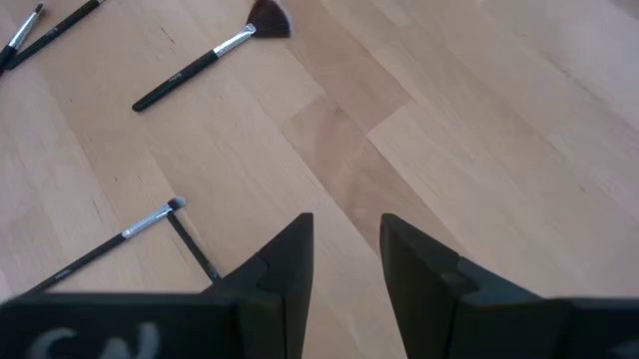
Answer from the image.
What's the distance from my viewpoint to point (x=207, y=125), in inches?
~10.3 in

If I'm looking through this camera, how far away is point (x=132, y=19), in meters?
~0.303 m

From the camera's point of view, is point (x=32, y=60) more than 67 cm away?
no

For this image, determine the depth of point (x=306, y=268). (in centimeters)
~8.0 cm

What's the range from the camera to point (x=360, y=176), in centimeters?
~23.5 cm

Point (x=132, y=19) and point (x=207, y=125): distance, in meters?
~0.143 m

